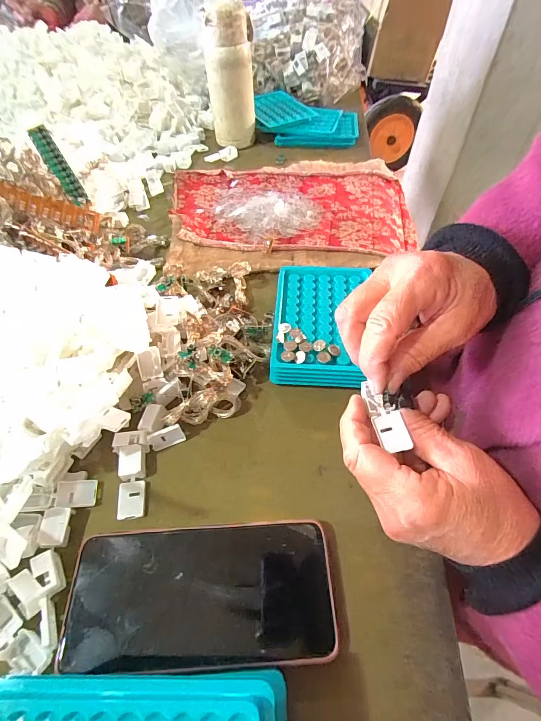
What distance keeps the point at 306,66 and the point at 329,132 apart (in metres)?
0.158

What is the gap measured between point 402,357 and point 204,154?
20.46 inches

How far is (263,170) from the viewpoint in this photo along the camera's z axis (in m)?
0.525

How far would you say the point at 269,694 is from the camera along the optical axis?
6.27 inches

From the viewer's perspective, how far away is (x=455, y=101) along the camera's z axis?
113.2cm

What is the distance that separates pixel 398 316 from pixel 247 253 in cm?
25.2

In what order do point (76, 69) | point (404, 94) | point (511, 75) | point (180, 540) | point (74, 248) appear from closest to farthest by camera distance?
point (180, 540), point (74, 248), point (76, 69), point (511, 75), point (404, 94)

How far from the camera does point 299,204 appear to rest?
482 millimetres

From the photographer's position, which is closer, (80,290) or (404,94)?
(80,290)

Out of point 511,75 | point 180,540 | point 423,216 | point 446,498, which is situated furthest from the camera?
point 423,216

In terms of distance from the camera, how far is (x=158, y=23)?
0.585 m

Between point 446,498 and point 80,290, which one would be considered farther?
point 80,290

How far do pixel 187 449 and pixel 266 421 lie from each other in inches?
2.73

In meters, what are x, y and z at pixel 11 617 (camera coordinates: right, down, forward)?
(-0.164, 0.163, 0.230)

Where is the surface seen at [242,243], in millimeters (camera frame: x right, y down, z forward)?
(-34, -143, 443)

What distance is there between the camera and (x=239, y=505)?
273 millimetres

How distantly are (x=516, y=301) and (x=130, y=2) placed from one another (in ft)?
3.122

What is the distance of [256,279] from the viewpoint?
41.6 centimetres

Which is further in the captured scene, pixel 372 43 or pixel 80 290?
pixel 372 43

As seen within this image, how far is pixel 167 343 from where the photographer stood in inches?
12.84

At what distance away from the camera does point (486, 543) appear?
20.1 cm

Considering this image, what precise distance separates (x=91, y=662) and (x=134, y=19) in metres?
1.081

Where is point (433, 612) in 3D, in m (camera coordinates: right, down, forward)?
(0.104, 0.161, 0.232)
